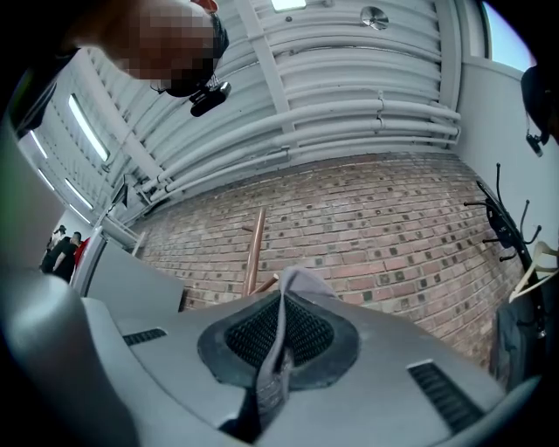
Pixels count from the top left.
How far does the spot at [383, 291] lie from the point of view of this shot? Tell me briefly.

Maybe 16.7 inches.

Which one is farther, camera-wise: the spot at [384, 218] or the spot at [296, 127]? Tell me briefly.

Farther: the spot at [296, 127]

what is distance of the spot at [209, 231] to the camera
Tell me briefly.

38.0 inches, roughly.

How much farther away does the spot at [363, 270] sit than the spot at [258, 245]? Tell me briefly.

The gap is 4.5 inches.

